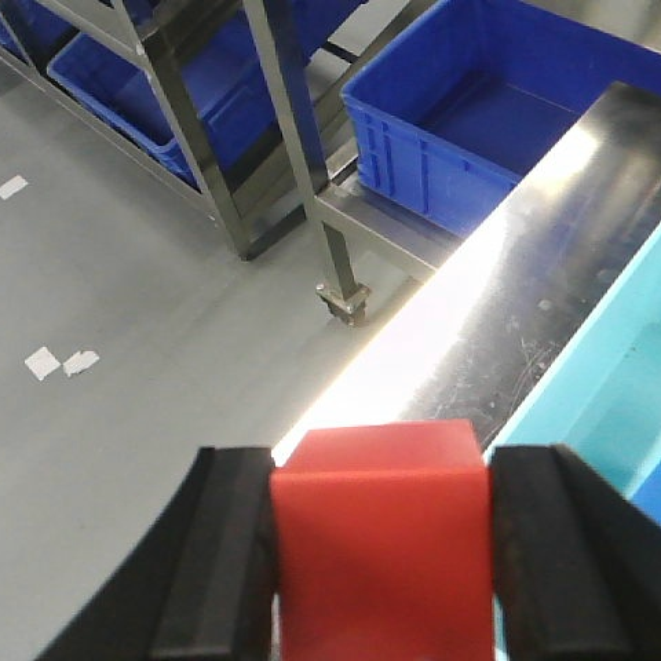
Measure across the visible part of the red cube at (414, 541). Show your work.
True span ≈ 3.2 cm
Endpoints: (278, 544), (489, 540)
Span in the image = √((489 - 278)² + (544 - 540)²) = 211 px
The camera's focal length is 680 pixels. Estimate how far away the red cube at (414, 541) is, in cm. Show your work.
Depth = focal length × true span / span in the image = 680 × 3.2 / 211 = 10.3 cm
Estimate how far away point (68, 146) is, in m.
1.840
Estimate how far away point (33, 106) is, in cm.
197.2
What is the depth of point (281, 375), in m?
1.333
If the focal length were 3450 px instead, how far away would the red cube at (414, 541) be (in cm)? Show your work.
Depth = focal length × true span / span in the image = 3450 × 3.2 / 211 = 52.3 cm
